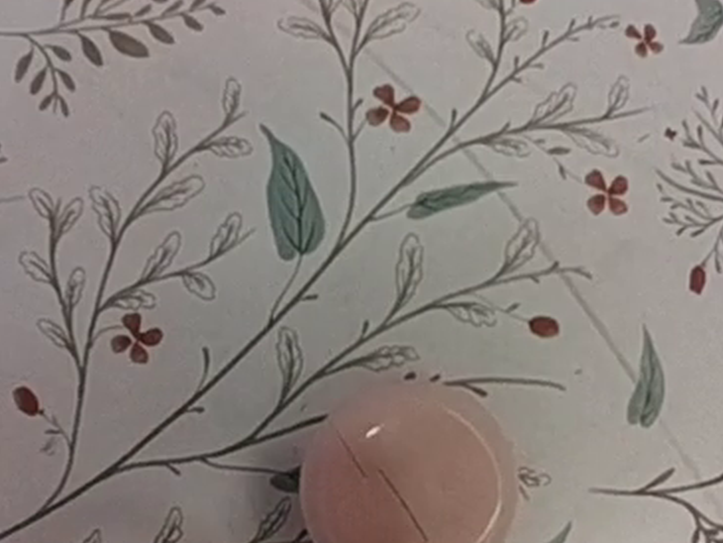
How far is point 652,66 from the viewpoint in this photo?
0.605ft

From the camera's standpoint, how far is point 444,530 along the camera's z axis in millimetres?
136

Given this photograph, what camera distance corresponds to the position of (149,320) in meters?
0.159

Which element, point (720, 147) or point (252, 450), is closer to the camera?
point (252, 450)

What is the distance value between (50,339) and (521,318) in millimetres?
119

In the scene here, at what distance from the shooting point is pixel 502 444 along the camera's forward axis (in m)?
0.151

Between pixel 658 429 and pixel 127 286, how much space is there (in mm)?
142

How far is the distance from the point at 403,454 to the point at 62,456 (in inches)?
3.30

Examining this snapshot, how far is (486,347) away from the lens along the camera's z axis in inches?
6.47

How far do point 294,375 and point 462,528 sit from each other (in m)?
0.053

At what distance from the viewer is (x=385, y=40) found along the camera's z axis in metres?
0.178

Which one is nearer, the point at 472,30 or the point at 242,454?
the point at 242,454

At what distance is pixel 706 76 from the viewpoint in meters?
0.186

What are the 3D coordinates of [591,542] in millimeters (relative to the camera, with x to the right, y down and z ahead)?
(58, 70, 157)

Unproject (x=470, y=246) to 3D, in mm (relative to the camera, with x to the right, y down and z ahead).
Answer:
(27, -6, 169)

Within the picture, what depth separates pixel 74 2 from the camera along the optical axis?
0.568ft

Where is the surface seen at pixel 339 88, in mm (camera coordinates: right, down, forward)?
(-6, -48, 174)

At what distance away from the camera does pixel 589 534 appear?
157mm

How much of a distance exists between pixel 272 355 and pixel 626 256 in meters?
0.097

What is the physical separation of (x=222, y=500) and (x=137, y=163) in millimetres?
86
